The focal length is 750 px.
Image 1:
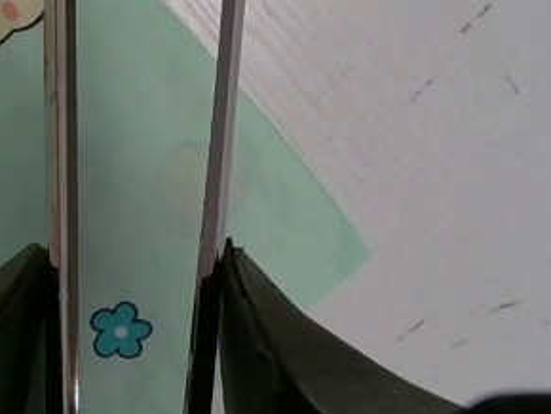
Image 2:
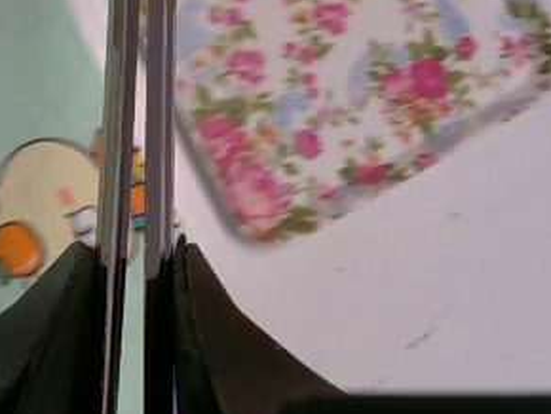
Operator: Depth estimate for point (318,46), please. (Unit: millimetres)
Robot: 384 millimeters.
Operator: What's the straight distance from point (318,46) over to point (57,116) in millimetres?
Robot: 138 millimeters.
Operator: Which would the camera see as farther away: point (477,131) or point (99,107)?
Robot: Point (477,131).
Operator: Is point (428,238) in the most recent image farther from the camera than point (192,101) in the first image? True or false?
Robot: True.
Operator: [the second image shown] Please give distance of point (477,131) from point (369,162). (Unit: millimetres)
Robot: 65 millimeters.
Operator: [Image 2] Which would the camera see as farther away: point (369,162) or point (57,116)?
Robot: Point (369,162).
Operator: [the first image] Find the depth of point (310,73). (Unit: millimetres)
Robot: 289 millimeters.
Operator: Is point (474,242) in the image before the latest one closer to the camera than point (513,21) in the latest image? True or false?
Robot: True.
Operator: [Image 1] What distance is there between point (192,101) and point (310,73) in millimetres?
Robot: 47 millimeters.
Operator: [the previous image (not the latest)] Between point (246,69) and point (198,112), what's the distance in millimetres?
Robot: 24 millimeters.
